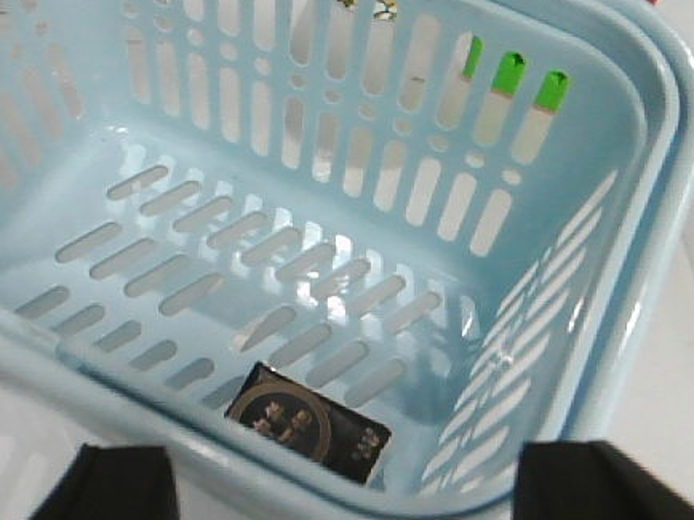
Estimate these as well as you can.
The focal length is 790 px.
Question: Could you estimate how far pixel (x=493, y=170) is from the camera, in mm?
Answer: It's roughly 370mm from the lens.

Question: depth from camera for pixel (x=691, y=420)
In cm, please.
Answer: 41.7cm, roughly.

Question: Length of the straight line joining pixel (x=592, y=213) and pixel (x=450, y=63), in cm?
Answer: 9.0cm

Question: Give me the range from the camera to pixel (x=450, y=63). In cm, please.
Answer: Looks like 33.6cm.

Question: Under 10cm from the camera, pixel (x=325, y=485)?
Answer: no

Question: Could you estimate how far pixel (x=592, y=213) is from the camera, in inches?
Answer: Estimated at 11.7in.

